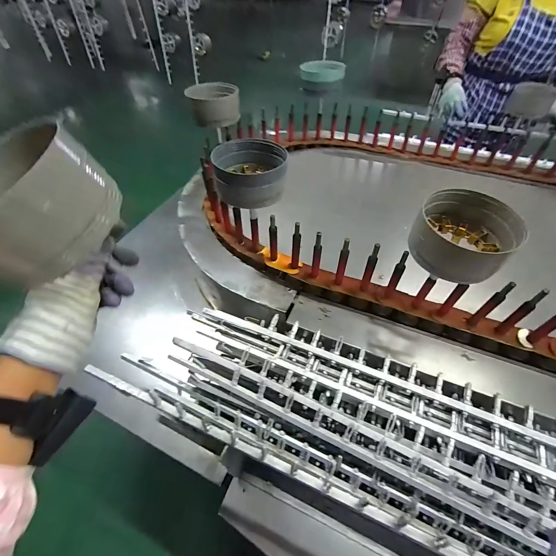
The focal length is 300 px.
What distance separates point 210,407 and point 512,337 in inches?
23.22

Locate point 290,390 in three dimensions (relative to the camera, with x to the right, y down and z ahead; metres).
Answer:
(0.023, 0.203, 0.536)

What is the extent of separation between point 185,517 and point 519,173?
160.4 centimetres

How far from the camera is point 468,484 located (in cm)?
45.9

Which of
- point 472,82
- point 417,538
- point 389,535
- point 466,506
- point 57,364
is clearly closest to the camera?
point 57,364

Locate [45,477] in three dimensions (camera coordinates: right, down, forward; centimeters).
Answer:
(-70.8, 60.7, 90.8)

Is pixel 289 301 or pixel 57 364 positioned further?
pixel 289 301

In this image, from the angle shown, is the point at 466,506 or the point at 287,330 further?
the point at 287,330

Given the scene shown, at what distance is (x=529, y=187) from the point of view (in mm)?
894

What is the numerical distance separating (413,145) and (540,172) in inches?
14.61

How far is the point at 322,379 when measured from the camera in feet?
1.76

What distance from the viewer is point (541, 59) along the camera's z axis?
1.08m

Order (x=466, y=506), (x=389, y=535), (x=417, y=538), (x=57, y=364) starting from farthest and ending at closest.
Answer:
(x=389, y=535)
(x=466, y=506)
(x=417, y=538)
(x=57, y=364)

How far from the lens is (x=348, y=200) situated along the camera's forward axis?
118.8 centimetres

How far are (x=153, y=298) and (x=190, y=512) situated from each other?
82.2 centimetres

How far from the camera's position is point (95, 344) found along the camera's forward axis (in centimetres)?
78.7

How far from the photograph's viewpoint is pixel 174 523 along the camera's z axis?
3.496ft

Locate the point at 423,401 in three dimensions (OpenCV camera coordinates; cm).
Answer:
(26.4, 22.4, 54.1)

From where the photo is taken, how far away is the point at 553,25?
101.2cm

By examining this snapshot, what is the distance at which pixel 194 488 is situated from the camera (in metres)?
1.13

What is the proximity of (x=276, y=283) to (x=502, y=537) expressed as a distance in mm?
576

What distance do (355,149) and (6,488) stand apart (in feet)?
3.86
